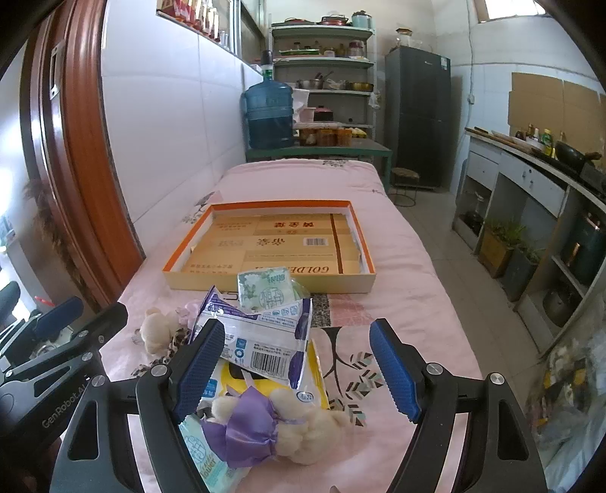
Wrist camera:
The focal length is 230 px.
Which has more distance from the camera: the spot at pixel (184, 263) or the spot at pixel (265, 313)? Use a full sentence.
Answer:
Comparing how far the spot at pixel (265, 313) and the spot at pixel (184, 263) are from the camera, the farther is the spot at pixel (184, 263).
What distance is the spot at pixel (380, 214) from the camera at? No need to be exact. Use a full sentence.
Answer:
The distance between the lens and the spot at pixel (380, 214) is 0.50 metres.
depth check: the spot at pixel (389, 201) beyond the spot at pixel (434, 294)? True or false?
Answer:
true
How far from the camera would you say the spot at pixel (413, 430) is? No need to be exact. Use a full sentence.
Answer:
The spot at pixel (413, 430) appears at a camera distance of 0.16 metres.
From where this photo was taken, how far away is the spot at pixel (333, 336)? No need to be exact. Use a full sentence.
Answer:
Judging by eye, the spot at pixel (333, 336) is 0.26 metres from the camera.
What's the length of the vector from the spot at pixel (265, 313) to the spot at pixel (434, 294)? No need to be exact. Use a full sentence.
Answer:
The real-world distance between the spot at pixel (265, 313) and the spot at pixel (434, 294) is approximately 0.25 metres.
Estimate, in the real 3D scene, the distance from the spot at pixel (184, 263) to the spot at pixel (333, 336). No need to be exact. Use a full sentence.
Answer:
The spot at pixel (333, 336) lies at a distance from the spot at pixel (184, 263) of about 0.27 metres.
